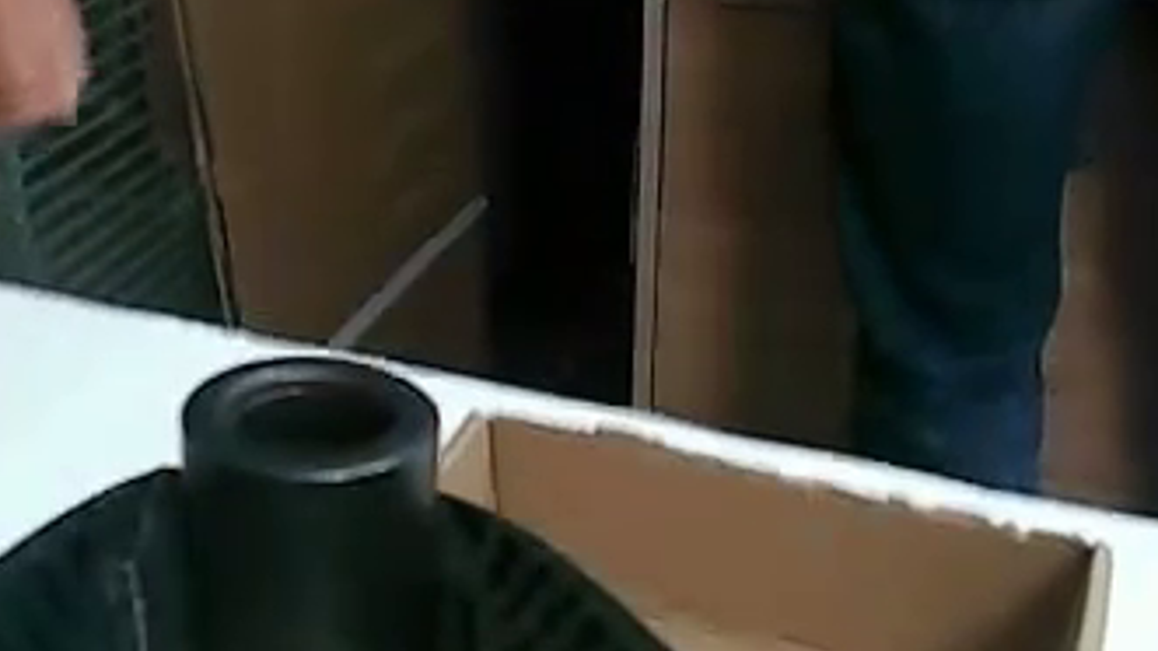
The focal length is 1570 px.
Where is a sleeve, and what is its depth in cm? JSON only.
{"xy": [309, 621], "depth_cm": 12.7}
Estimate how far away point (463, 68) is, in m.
1.79
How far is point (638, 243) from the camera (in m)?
1.48
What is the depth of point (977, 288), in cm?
112.4
